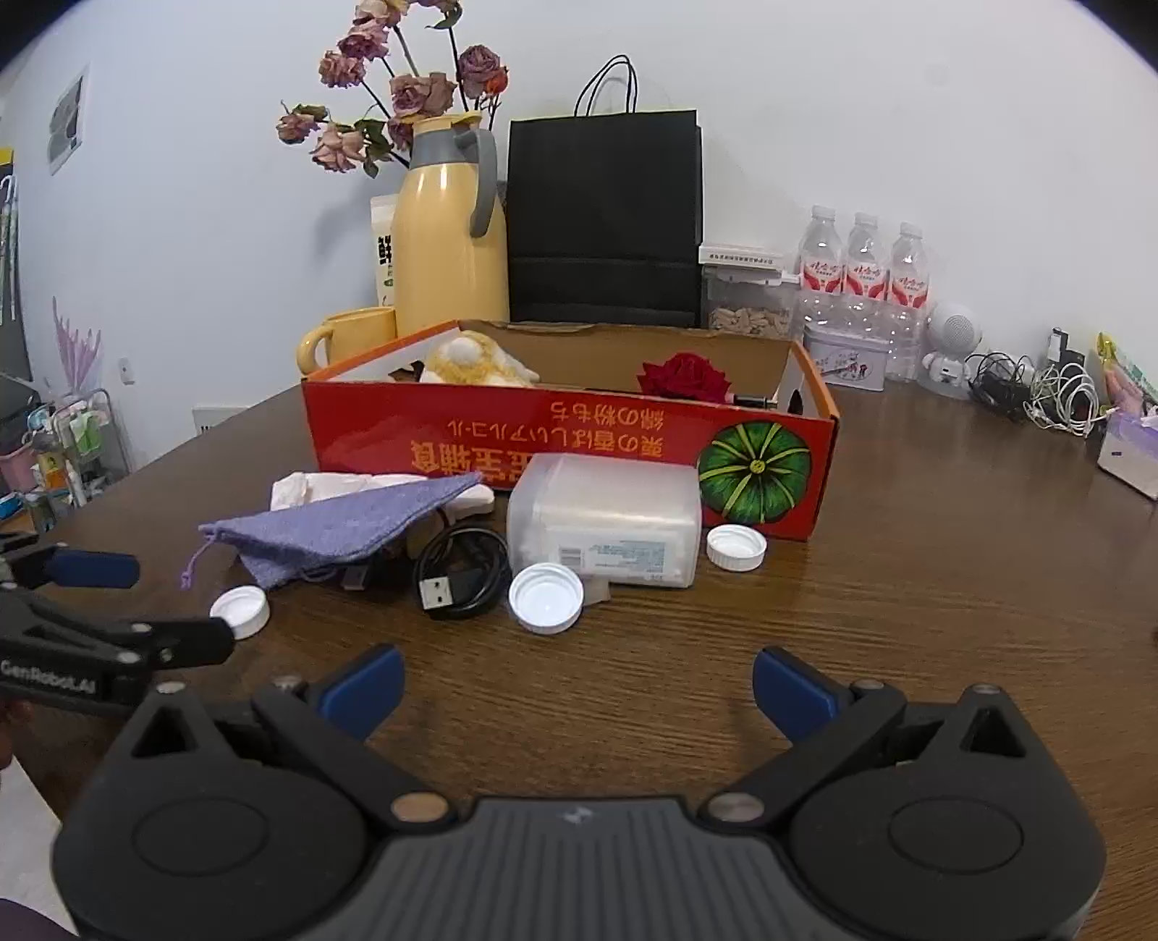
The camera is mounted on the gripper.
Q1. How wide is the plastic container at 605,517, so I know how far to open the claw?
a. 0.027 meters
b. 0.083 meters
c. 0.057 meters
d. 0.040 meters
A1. b

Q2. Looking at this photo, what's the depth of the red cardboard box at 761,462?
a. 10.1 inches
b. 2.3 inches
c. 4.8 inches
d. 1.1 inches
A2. a

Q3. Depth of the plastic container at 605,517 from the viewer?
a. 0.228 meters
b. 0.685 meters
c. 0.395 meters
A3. a

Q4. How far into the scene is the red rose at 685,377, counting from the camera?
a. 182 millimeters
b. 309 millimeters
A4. b

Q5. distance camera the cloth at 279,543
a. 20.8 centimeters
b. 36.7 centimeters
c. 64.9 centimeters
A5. a

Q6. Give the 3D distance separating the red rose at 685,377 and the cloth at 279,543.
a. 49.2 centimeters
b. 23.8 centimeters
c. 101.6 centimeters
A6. b

